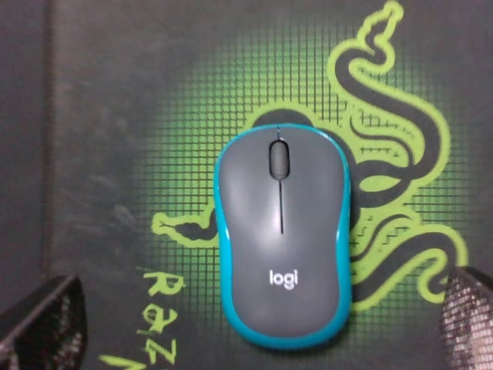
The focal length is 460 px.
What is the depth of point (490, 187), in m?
0.20
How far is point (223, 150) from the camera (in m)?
0.20
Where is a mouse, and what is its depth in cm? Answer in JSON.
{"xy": [283, 181], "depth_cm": 18.5}
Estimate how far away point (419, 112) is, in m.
0.21
